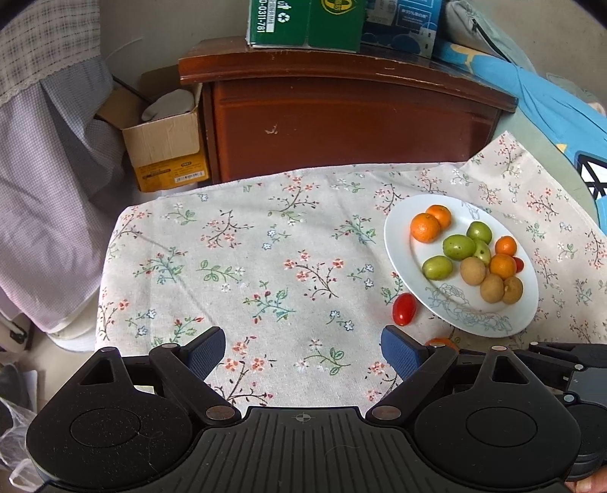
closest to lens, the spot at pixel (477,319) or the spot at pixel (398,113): the spot at pixel (477,319)
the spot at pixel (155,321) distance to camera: 8.4 in
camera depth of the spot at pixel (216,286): 9.6 in
